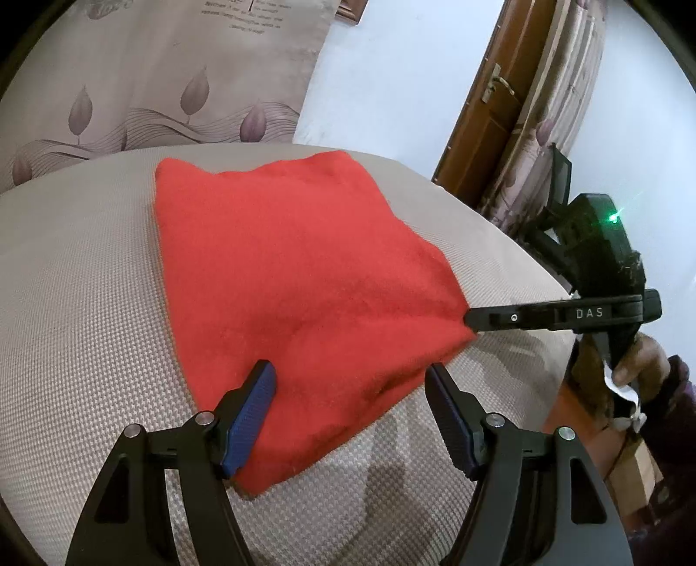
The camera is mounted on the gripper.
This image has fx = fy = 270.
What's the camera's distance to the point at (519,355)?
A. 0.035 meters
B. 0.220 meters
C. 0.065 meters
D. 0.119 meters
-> B.
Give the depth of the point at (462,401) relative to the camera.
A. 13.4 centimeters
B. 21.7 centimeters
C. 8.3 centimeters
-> C.
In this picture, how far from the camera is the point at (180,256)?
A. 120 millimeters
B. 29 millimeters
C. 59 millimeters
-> A.
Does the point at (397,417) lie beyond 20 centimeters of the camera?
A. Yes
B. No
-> B.
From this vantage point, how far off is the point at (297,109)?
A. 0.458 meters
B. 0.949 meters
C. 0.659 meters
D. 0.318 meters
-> A.
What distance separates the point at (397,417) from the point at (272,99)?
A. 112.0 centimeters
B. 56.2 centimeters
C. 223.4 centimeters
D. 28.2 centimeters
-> B.
